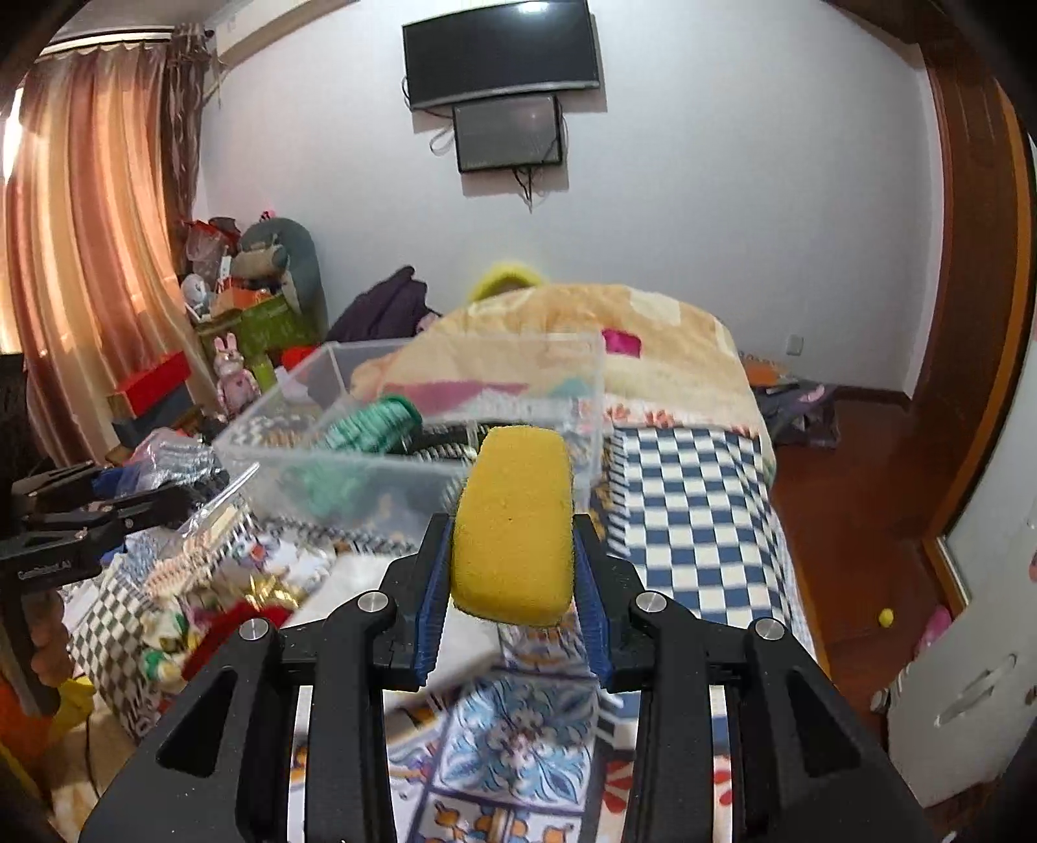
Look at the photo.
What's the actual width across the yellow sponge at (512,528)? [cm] I'd put it at 3.3cm.
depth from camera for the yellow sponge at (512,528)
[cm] Approximately 10.7cm.
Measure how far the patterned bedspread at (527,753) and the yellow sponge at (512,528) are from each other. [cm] That's roughly 11.9cm.
